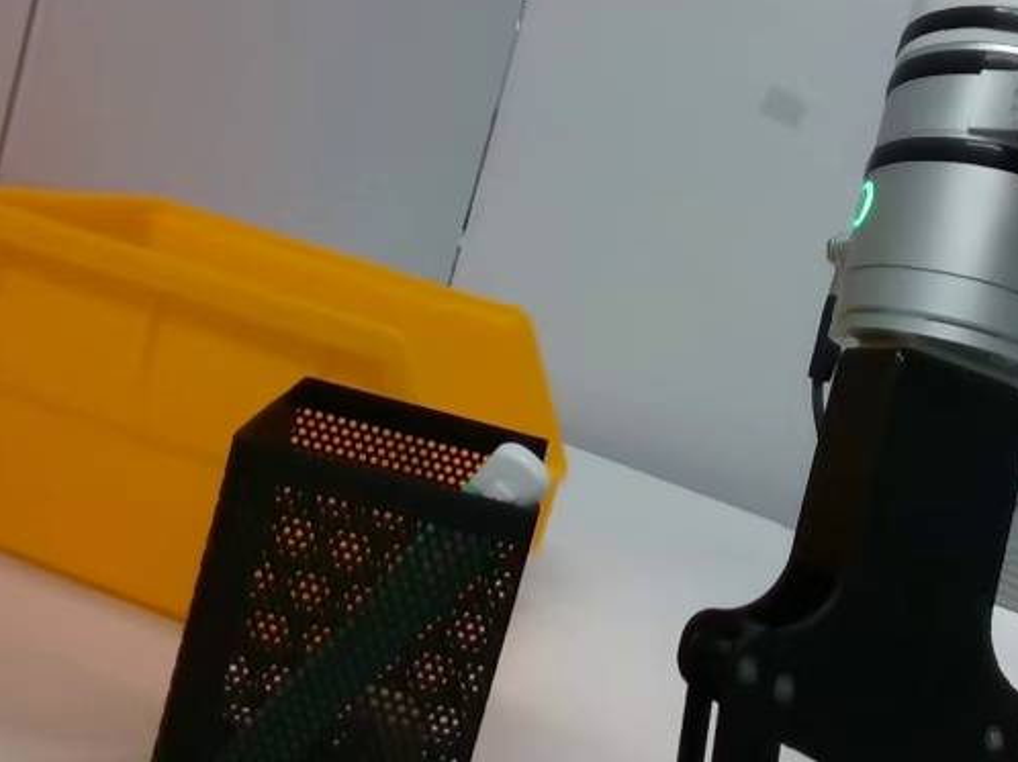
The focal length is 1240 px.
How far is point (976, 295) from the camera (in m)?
0.305
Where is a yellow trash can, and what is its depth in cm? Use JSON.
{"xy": [178, 334], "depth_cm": 41.8}
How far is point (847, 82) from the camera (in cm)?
84.7
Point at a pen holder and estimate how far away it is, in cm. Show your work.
Location: (342, 599)
Opposite edges: (203, 562), (504, 638)
Apparent span = √((504 - 203)² + (638 - 562)²) = 310 px
Real span ≈ 6.9 cm
Depth = focal length · real span / apparent span = 1240 · 6.9 / 310 = 27.6 cm
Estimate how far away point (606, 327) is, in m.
0.885
